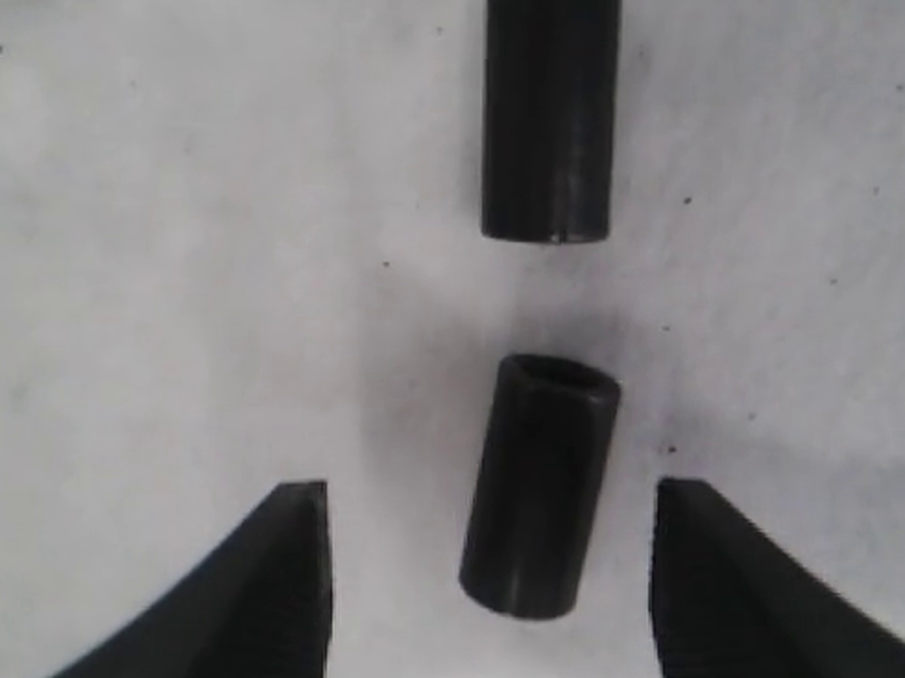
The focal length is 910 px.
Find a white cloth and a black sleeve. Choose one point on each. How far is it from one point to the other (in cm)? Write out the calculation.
White cloth: at (848, 272), depth ≈ 12.8 cm
Black sleeve: at (538, 484), depth ≈ 12.7 cm
Gap in the image plane ≈ 5.2 cm
Depth gap = 12.8 - 12.7 = 0.1 cm
Total distance = sqrt(gap in the image plane^2 + depth gap^2) = sqrt(5.2^2 + 0.1^2) = 5.2 cm
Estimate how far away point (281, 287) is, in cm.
14.2
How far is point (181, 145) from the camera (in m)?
0.141
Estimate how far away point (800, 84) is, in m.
0.125
